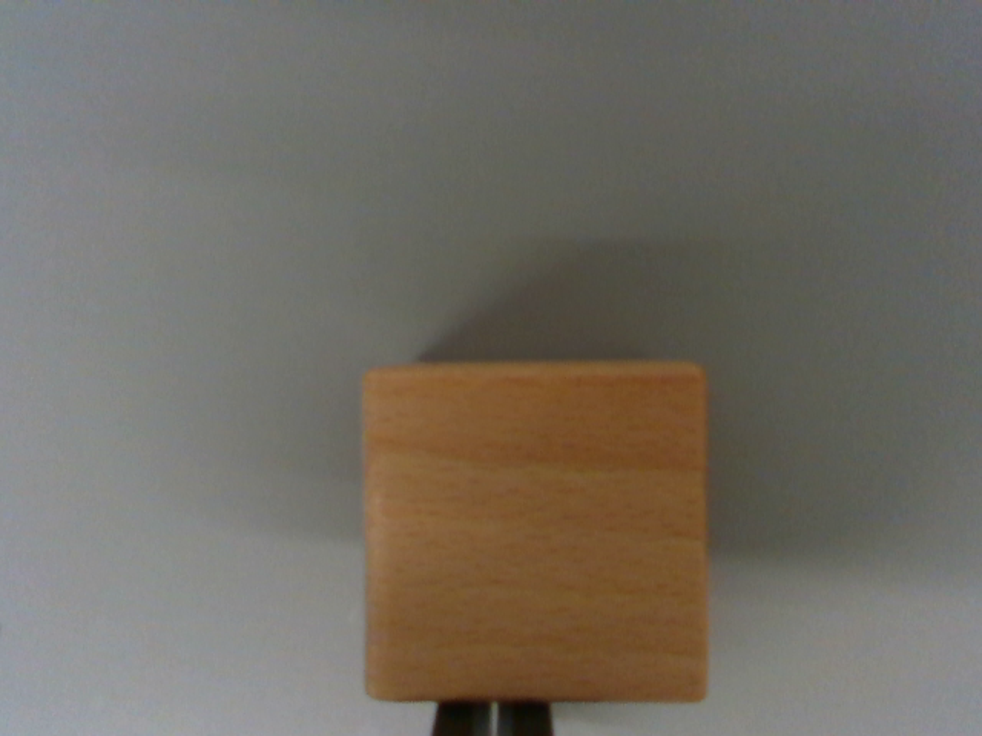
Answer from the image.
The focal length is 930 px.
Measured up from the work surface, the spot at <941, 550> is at 0.0 cm.
